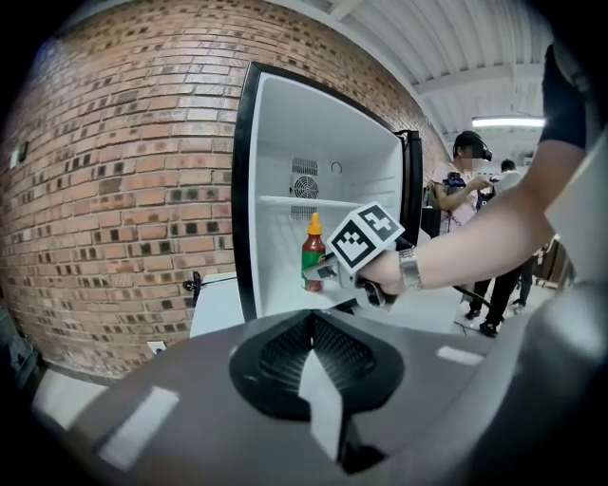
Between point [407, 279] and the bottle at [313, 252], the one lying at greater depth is the bottle at [313, 252].
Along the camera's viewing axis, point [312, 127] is 29.0 cm out.
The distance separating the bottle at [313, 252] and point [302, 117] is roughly 29.4 cm.
